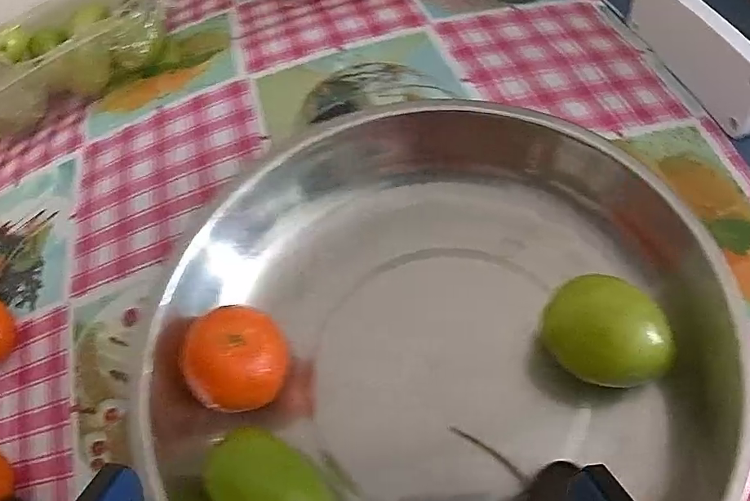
the orange at (x=232, y=351) est. width: 1.6 inches
